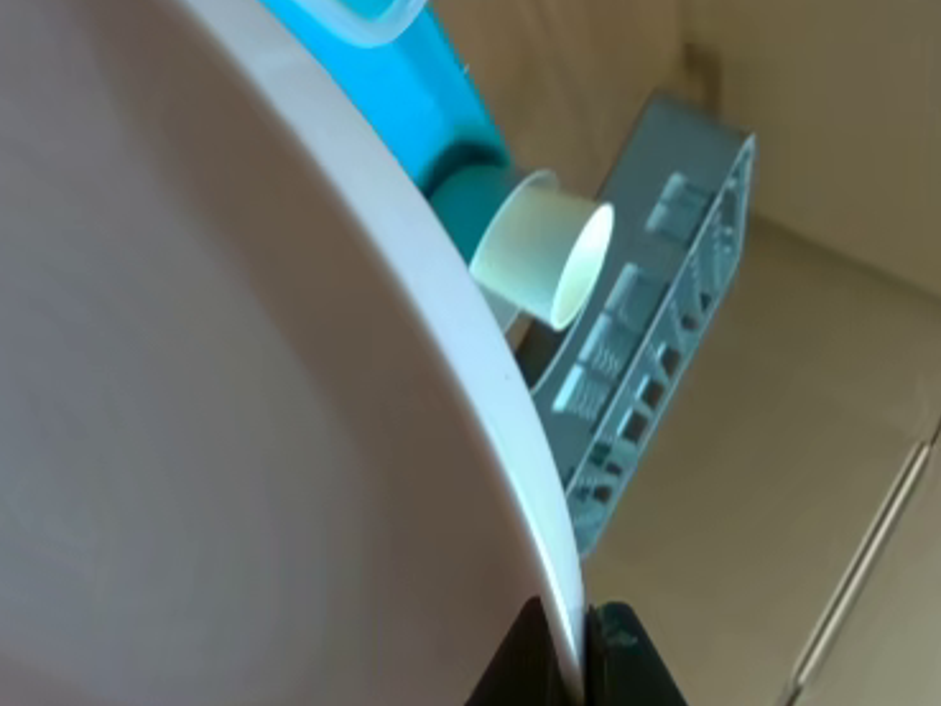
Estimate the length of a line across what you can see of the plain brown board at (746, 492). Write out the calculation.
True span ≈ 31.1 cm
Edges: (653, 446), (854, 545)
Span in pixels = √((854 − 653)² + (545 − 446)²) = 224 px
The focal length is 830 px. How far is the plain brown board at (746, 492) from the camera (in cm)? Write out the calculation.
Depth = focal length × true span ÷ span in pixels = 830 × 31.1 ÷ 224 = 115.2 cm
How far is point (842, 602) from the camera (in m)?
1.138
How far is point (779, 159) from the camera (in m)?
0.989
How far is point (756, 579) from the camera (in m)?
1.163
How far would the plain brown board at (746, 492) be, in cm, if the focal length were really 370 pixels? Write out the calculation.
Depth = focal length × true span ÷ span in pixels = 370 × 31.1 ÷ 224 = 51.4 cm
